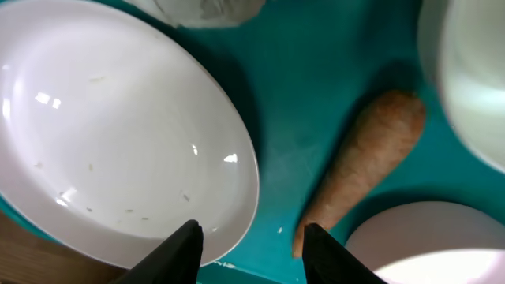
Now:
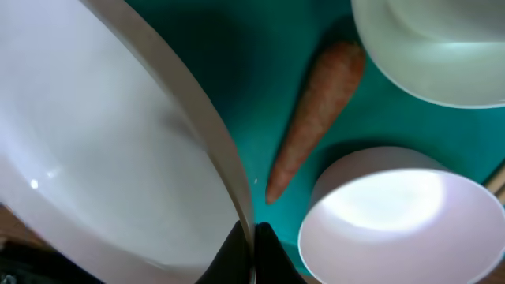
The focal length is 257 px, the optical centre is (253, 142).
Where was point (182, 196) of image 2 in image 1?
out of view
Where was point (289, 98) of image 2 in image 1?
[326, 146]
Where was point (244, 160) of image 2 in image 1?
[269, 208]
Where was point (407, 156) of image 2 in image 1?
[466, 219]
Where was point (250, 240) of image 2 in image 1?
on the gripper
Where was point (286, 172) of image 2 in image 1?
hidden
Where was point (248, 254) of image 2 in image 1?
on the gripper
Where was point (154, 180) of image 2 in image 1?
out of view
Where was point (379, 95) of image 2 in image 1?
[432, 147]
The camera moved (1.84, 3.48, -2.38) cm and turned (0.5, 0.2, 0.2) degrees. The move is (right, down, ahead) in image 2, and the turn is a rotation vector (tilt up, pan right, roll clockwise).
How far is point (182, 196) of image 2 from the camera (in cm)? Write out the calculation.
Same point in image 1: out of view, so can't triangulate
Estimated depth ≈ 10.9 cm
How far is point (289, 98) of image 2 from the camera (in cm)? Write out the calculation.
Same point in image 1: (326, 146)
Lens distortion: small
Corrected for the turn = (326, 146) rotated by (-0.5, -0.2, -0.2) degrees = (325, 148)
Parallax in y = 148 − 98 = 50 px
Pixels from centre = 148 − 142 = 6 px
Depth = (focal length × move down − pixels from centre × move ahead) ÷ parallax = (257 × 3.48 − 6 × (-2.38)) ÷ 50 = (894.36 − (-14.28)) ÷ 50 = 908.64 ÷ 50 = 18.2 cm
